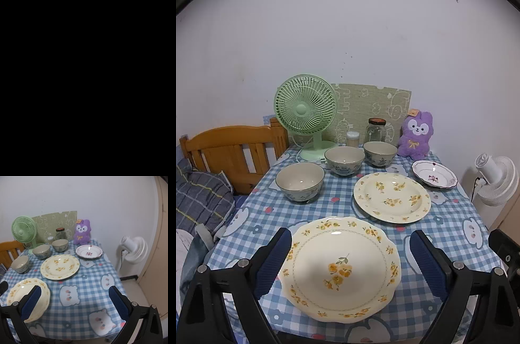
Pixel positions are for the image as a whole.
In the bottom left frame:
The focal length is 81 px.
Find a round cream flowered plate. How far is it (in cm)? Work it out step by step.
Location: (60, 266)
Edge pixels: (40, 270), (80, 263)
Size in pixels = sqrt((80 - 40)**2 + (270 - 263)**2) = 41 px
Physical size ~ 20.6 cm
Depth = focal length * physical size / size in pixels = 81 * 20.6 / 41 = 40.7 cm
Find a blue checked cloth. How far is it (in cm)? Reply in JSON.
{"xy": [88, 275], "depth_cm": 38.3}
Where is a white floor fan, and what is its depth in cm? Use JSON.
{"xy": [134, 250], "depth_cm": 58.1}
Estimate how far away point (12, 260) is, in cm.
83.1
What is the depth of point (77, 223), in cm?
61.2
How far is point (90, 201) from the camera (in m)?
0.53
